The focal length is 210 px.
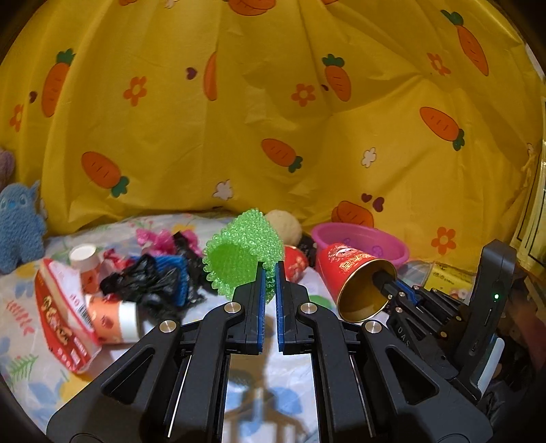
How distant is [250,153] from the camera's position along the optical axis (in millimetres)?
639

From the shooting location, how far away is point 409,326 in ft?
0.402

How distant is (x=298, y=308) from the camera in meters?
0.075

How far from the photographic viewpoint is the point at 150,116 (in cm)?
39.8

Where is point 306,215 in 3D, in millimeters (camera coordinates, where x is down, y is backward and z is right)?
(-8, -813, 144)

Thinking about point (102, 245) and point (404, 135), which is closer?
point (102, 245)

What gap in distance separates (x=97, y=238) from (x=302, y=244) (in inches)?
25.33

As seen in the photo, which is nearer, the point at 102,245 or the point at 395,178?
the point at 102,245

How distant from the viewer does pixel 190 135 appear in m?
0.438

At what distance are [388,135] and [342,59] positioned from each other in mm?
275

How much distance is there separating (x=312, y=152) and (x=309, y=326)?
2.371ft

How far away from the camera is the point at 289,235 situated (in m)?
0.613

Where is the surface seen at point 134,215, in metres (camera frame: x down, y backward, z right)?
(-0.005, -0.498, -0.385)

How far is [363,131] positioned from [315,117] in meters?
0.174

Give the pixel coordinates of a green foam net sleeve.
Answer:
(244, 254)

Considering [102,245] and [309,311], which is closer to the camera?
[309,311]

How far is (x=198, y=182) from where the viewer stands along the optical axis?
1.671 ft

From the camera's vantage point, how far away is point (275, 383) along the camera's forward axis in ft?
0.620
